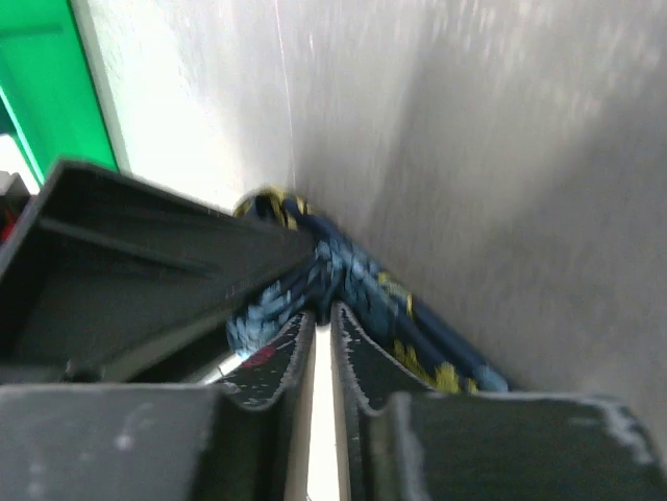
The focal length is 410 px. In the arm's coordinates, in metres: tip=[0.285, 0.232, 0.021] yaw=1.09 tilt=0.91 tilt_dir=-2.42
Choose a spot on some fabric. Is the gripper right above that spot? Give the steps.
Fabric: pixel (341, 271)
Going straight down, the gripper lands at: (343, 298)
Offset right in the picture ≈ 0.009 m
Offset up in the picture ≈ 0.022 m
Picture right, in the arm's axes = (cos(yaw), sin(yaw)) = (cos(1.09), sin(1.09)) = (0.462, 0.887)
Picture up, in the arm's axes = (-sin(yaw), cos(yaw)) = (-0.887, 0.462)
Move = offset right × picture right + offset up × picture up = 0.009 × (0.462, 0.887) + 0.022 × (-0.887, 0.462) = (-0.015, 0.018) m
Target = tip + move = (0.285, 0.232) + (-0.015, 0.018) = (0.270, 0.250) m
Distance to move = √((-0.015)² + 0.018²) = 0.023 m
Lined up (within 0.02 m)? 0.023 ≥ 0.02, so no
